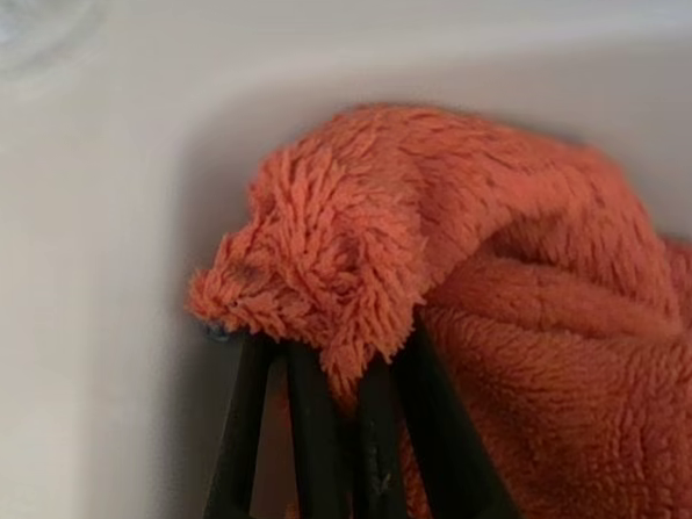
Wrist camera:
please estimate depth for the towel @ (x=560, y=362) The depth is 12.6 centimeters.
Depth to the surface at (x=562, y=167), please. About 14.2 centimeters from the camera.
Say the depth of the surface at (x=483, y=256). About 14.2 centimeters.
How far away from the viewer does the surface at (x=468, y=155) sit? Its depth is about 13.8 centimeters.
